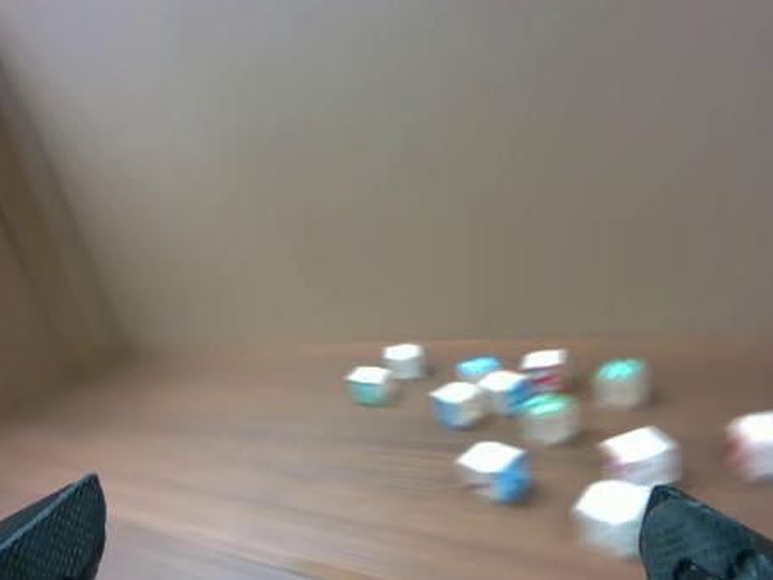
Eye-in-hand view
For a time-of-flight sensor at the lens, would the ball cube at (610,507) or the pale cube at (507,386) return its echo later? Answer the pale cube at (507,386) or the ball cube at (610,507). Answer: The pale cube
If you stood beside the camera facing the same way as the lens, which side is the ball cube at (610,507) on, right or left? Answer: Right
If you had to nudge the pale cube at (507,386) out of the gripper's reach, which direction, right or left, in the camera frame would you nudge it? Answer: Right
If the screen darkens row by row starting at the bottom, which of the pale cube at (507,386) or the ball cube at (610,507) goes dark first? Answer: The ball cube
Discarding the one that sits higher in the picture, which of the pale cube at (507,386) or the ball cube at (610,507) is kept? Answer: The ball cube
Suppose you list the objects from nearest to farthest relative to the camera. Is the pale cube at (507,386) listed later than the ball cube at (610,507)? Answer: Yes
